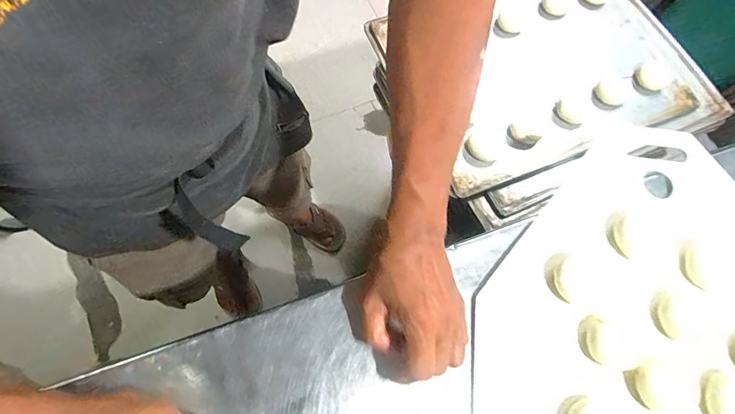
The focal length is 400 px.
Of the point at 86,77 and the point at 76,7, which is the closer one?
the point at 76,7

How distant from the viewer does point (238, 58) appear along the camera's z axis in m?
0.296

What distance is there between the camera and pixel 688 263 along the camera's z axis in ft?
1.308

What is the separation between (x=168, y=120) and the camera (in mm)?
272

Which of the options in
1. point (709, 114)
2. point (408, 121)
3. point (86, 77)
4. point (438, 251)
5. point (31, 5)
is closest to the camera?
point (31, 5)

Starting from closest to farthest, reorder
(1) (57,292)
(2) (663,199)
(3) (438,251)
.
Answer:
(3) (438,251) → (2) (663,199) → (1) (57,292)

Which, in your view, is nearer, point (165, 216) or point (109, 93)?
point (109, 93)

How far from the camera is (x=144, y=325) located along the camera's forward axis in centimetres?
108.7

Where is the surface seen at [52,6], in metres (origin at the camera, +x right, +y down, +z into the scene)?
(-0.134, -0.085, 0.172)

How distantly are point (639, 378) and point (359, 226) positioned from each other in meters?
0.913

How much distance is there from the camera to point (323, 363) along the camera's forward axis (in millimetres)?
364

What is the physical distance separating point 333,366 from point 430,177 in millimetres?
190

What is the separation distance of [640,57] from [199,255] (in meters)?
0.774

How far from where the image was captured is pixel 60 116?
214mm

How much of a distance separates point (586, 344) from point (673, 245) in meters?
0.142

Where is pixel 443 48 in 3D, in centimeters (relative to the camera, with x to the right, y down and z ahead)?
(5.4, -11.2, 28.4)

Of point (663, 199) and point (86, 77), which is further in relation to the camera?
point (663, 199)

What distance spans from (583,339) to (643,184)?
187 mm

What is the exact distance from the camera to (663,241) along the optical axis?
408 mm

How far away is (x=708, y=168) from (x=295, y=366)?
48.8 cm

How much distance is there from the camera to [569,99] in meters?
0.630

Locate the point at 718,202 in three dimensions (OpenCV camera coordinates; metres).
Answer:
(0.371, -0.005, 0.426)

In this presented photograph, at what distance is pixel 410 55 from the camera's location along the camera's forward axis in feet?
0.953
